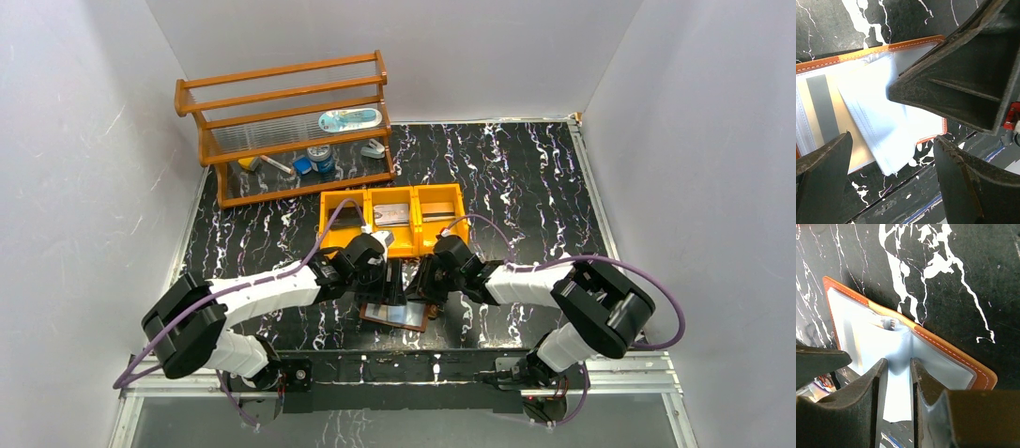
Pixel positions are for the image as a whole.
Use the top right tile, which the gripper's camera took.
axial distance tip to the credit cards @ (822, 112): 1.7 centimetres
